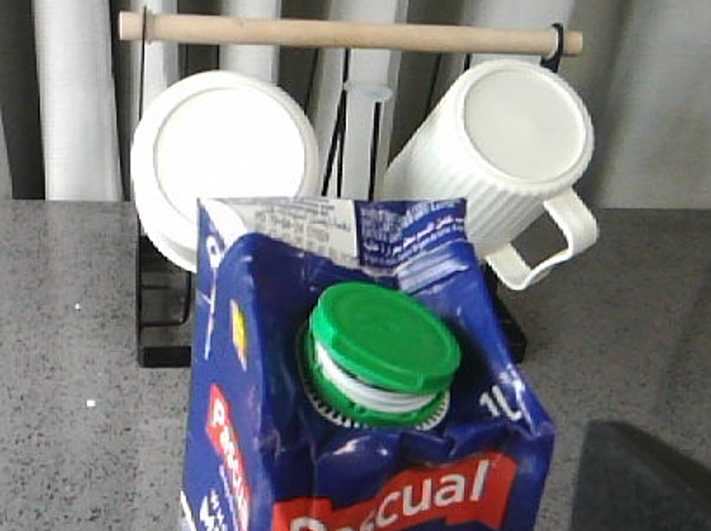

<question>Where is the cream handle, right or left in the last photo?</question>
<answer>right</answer>
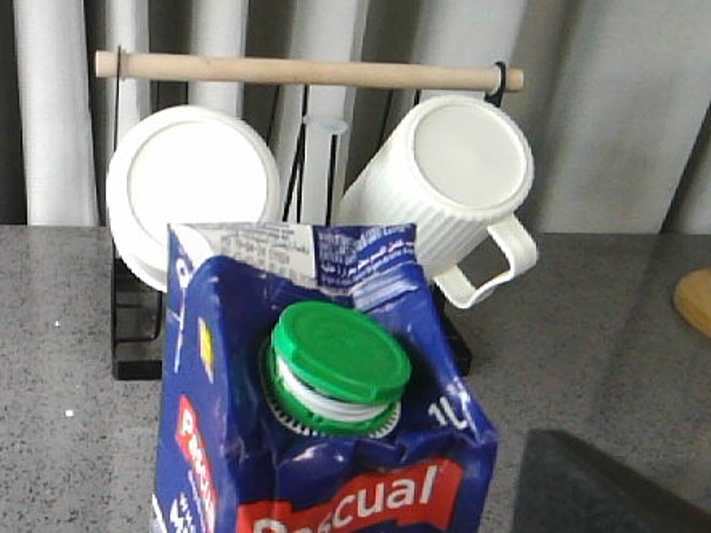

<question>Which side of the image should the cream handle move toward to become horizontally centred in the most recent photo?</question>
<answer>left</answer>
